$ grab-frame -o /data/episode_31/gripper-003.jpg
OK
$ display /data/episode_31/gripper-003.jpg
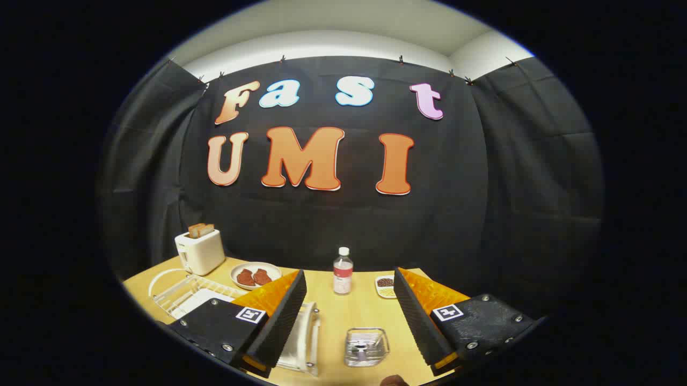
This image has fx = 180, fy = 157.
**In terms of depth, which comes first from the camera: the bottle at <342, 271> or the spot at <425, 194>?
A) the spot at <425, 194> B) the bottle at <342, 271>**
B)

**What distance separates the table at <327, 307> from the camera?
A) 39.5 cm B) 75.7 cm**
A)

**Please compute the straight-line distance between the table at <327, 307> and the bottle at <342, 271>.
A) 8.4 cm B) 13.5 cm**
B)

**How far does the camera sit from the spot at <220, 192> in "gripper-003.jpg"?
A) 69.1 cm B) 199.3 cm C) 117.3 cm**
A)

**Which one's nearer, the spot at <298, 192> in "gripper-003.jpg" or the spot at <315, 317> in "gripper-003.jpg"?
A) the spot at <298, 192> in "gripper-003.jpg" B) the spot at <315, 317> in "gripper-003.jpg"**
B)

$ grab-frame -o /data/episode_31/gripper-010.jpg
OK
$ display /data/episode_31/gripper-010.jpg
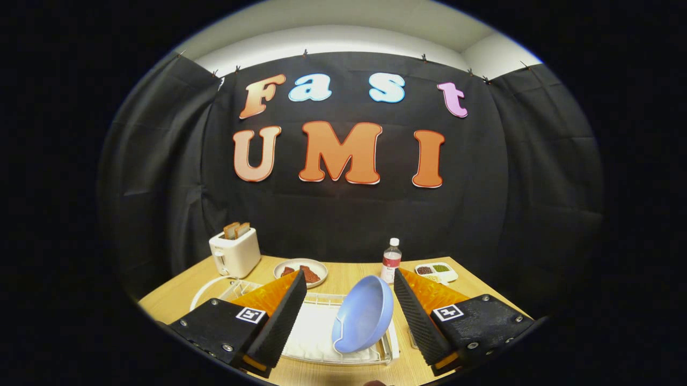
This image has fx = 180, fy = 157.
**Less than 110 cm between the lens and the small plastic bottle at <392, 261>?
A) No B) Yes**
B)

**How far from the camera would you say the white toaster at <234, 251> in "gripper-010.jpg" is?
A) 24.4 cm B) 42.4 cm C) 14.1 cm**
B)

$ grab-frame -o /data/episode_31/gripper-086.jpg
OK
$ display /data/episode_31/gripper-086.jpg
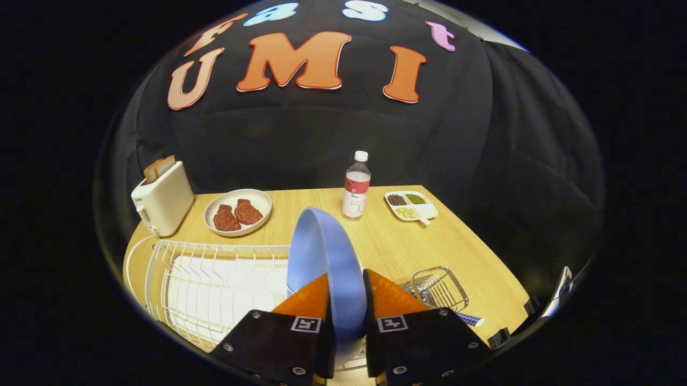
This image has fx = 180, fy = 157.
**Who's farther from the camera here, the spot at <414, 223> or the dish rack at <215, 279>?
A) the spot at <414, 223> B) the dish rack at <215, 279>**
A)

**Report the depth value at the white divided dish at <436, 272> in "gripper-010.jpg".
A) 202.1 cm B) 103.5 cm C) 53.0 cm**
C)

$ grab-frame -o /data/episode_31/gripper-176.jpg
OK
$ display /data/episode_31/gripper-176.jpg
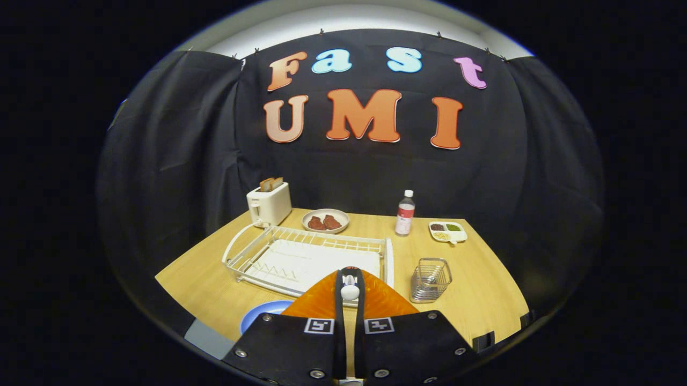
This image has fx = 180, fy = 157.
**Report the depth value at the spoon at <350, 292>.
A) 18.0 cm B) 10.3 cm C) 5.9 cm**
B)

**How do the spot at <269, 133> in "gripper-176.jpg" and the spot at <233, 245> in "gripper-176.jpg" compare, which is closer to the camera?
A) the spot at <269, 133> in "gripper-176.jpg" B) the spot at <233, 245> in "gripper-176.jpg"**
B)

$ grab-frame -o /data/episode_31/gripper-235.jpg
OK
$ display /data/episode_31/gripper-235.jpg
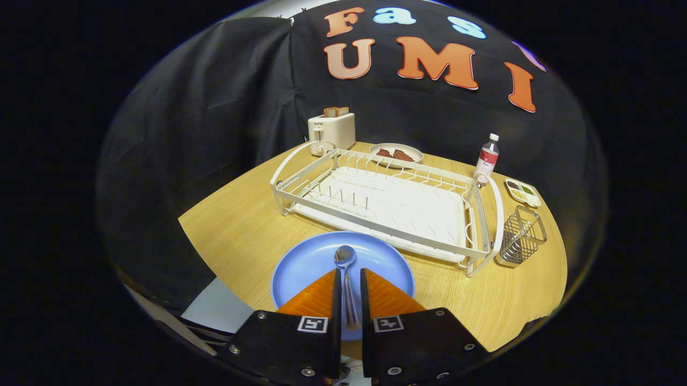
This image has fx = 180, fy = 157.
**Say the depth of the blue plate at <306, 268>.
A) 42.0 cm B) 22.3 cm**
B)

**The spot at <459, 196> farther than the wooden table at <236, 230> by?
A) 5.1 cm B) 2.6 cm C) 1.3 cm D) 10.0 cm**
A)

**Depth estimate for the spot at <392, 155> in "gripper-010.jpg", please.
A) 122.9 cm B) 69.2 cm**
B)

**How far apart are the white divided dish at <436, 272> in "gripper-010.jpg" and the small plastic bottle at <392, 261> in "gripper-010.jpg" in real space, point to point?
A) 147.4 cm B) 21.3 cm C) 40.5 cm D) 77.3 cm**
B)

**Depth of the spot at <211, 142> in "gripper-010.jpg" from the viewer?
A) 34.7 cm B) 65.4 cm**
B)

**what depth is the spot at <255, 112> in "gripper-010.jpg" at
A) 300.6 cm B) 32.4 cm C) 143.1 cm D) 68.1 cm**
D)

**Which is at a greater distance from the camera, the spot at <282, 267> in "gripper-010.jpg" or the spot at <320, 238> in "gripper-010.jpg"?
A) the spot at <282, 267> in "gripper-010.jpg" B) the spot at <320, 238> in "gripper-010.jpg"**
B)

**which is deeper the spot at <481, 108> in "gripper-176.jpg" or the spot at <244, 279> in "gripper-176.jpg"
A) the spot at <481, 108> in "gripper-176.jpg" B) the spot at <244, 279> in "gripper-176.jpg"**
A)

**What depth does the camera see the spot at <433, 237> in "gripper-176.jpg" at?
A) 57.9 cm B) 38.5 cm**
A)

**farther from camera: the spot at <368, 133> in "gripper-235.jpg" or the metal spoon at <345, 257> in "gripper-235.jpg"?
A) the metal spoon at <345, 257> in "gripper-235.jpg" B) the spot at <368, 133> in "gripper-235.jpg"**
B)

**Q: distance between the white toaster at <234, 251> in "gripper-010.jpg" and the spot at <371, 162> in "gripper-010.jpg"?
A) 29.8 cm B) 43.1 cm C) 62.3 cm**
C)

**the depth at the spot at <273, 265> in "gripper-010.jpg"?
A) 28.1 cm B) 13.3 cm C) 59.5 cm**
C)

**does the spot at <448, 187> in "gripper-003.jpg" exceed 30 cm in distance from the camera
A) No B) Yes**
B)

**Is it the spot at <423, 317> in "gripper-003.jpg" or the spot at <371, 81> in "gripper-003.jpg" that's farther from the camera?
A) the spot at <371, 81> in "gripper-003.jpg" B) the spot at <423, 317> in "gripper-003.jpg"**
A)

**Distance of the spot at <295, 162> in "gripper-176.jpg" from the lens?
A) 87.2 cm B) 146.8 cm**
A)

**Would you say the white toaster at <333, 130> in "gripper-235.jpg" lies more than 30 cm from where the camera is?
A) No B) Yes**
B)

